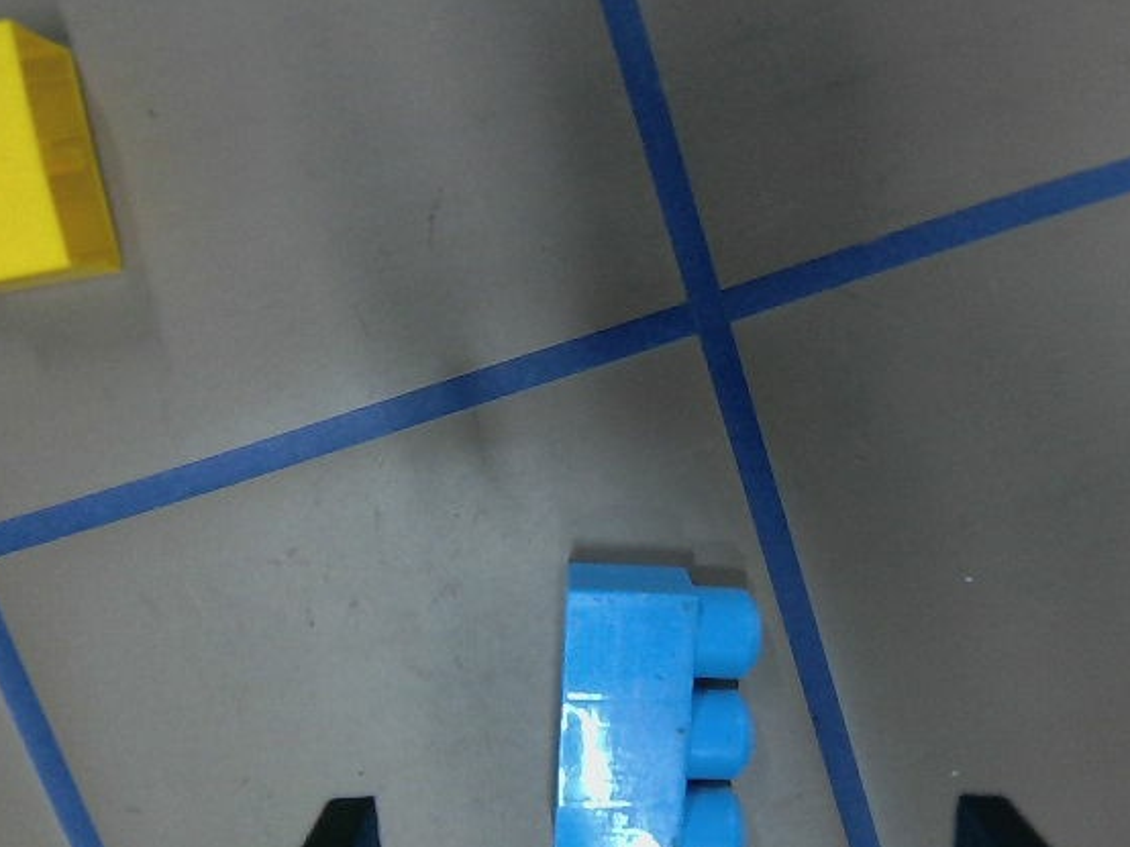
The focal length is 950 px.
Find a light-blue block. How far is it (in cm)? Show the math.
Location: (649, 733)
Endpoints: (559, 729), (751, 740)
Size in pixels = √((751 − 559)² + (740 − 729)²) = 192 px
Physical size ≈ 5.7 cm
Distance from the camera = focal length × physical size / size in pixels = 950 × 5.7 / 192 = 28.2 cm
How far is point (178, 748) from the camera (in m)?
0.301
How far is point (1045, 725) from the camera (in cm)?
30.9
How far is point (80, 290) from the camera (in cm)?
27.7
